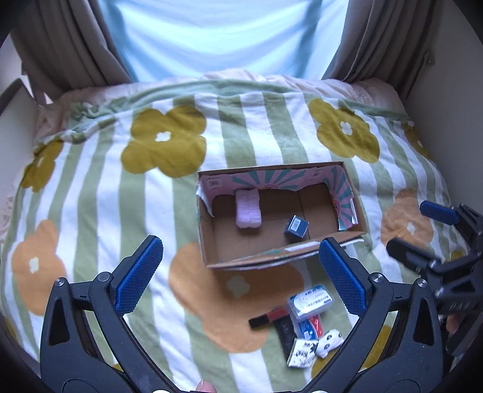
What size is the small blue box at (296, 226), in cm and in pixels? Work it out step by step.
Physical span ~ 4.0 cm
Opposite edges: (293, 235), (301, 218)
Span in pixels = sqrt((301 - 293)**2 + (235 - 218)**2) = 19 px
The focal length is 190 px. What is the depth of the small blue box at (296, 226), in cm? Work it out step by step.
Depth = focal length * physical span / span in pixels = 190 * 4.0 / 19 = 40.0 cm
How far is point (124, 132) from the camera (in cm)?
48.9
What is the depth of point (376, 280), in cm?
5.9
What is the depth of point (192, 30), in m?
0.596
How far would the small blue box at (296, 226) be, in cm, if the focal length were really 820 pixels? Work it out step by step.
Depth = focal length * physical span / span in pixels = 820 * 4.0 / 19 = 172.6 cm
